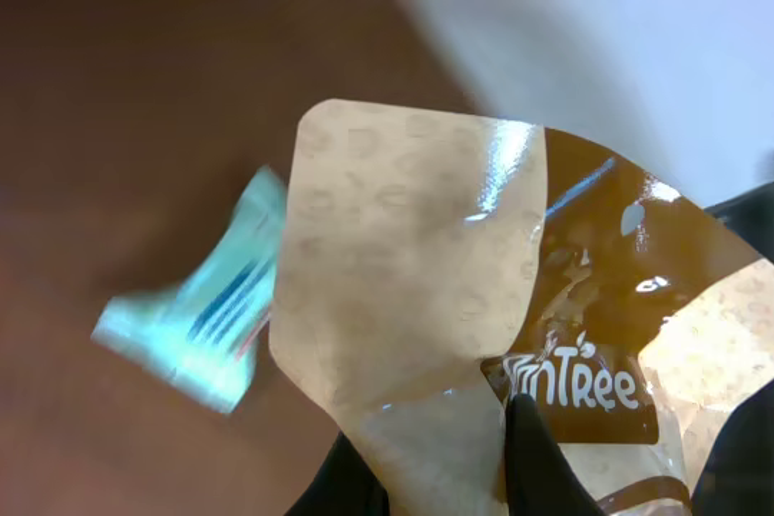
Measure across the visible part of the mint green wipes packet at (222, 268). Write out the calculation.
Real size: about 15.3 cm
Edge pixels: (159, 376), (277, 178)
Size in the image = sqrt((277 - 159)^2 + (376 - 178)^2) = 230 px
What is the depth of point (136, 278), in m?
0.27
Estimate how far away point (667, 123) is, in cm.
47.1
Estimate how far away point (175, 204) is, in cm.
29.4
